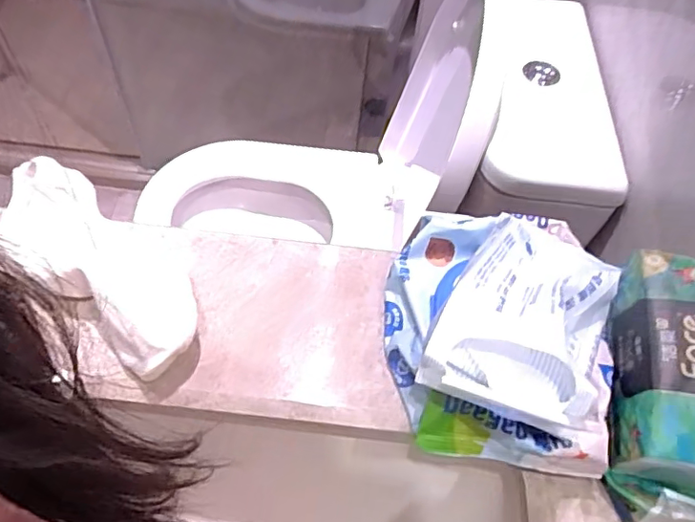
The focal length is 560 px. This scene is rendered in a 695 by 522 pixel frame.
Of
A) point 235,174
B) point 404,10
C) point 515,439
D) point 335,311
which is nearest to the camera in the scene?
point 515,439

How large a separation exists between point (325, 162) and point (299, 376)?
2.599 ft

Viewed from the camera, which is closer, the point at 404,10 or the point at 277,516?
the point at 277,516

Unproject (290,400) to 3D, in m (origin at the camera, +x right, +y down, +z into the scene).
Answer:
(-0.037, 0.091, 0.365)

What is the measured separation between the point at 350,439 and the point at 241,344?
107 millimetres

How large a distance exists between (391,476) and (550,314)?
194 millimetres

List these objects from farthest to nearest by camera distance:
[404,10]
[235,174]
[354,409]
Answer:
[404,10]
[235,174]
[354,409]

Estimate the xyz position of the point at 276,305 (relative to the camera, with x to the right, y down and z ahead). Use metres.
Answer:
(-0.052, 0.032, 0.405)

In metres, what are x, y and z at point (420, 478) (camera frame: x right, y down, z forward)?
(0.055, 0.164, 0.422)

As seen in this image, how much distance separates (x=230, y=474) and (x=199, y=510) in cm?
4.2

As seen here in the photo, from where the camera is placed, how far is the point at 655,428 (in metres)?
0.308

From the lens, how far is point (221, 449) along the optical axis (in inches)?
16.22

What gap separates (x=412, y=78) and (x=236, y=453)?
0.803 metres

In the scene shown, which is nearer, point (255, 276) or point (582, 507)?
point (582, 507)

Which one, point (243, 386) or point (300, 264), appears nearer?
point (243, 386)

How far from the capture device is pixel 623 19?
0.844m

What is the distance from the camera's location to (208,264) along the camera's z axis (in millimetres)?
421

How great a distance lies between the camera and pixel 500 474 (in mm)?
411

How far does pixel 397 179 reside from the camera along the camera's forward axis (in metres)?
1.137

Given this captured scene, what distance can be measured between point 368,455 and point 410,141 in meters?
0.813

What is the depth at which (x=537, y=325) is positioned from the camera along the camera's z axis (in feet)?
1.021

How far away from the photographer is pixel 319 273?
1.391ft

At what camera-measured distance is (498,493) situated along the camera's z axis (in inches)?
16.30
